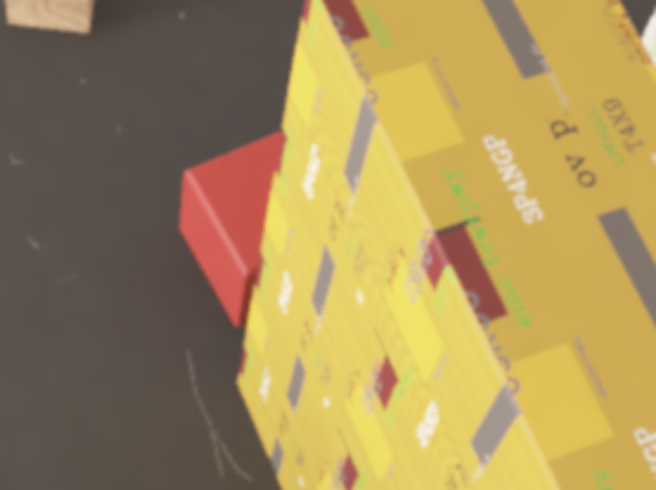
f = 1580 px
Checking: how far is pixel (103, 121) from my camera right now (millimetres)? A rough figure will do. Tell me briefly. It's roughly 533 mm from the lens.
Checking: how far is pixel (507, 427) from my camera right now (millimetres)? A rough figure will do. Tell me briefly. It's roughly 281 mm from the lens.
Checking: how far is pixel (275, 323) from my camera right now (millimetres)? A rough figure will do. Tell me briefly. It's roughly 423 mm from the lens.
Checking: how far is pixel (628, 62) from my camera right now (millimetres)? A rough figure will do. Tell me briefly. It's roughly 311 mm from the lens.
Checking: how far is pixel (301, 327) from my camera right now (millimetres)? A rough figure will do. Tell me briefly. It's roughly 398 mm from the lens.
